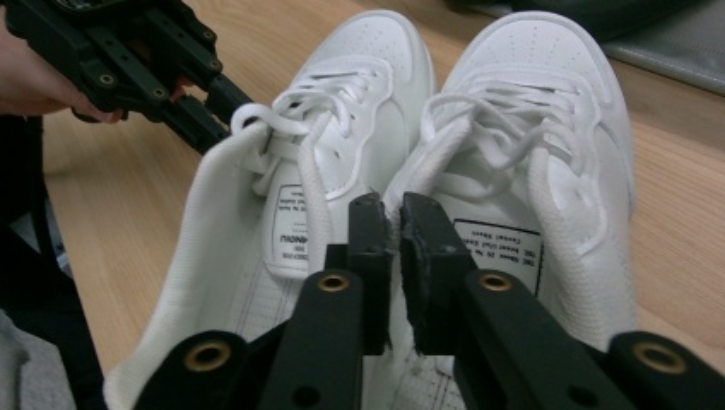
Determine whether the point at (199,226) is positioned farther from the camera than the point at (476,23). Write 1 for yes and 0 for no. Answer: 0
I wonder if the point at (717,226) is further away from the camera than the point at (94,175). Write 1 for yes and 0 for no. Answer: 0
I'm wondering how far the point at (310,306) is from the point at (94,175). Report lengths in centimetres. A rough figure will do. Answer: Approximately 34 centimetres
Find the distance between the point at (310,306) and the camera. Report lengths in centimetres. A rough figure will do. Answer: Approximately 7 centimetres
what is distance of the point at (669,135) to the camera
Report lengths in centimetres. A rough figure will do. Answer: Approximately 21 centimetres
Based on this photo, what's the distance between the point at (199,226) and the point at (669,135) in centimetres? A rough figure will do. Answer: Approximately 25 centimetres
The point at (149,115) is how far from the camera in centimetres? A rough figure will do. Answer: Approximately 20 centimetres
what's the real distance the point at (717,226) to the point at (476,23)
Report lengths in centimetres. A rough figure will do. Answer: Approximately 22 centimetres
